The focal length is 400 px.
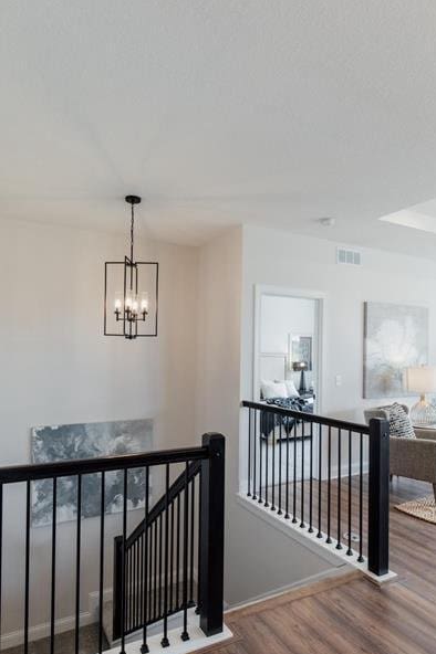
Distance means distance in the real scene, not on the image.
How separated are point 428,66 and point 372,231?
9.20ft

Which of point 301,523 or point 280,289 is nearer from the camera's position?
point 301,523

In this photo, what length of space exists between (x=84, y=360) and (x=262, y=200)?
2.69 meters

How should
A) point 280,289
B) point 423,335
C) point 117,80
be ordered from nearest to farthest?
1. point 117,80
2. point 280,289
3. point 423,335

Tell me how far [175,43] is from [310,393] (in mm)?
3985

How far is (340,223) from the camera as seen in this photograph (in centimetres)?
452

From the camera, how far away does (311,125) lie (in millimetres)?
2612

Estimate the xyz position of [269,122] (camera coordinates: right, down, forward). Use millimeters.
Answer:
(317, -1264, 2586)

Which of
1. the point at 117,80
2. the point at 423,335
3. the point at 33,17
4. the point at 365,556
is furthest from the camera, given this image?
the point at 423,335

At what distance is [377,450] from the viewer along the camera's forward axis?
2.60 m

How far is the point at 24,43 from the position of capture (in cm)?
197

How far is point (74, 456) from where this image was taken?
451cm

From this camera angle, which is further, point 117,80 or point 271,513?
point 271,513

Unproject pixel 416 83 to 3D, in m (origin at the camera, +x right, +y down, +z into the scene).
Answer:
(1.04, -1.27, 2.21)

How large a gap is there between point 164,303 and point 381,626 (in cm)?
403

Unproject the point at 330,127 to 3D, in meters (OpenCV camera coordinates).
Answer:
(0.71, -1.25, 2.64)

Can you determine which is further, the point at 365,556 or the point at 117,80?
the point at 365,556

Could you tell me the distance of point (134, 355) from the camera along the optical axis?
5.03 meters

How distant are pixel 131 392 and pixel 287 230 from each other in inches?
107

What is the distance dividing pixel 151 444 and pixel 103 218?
2.76 metres

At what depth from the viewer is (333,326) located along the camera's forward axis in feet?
16.7

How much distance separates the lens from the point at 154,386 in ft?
16.8

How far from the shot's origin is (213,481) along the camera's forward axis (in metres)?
2.02
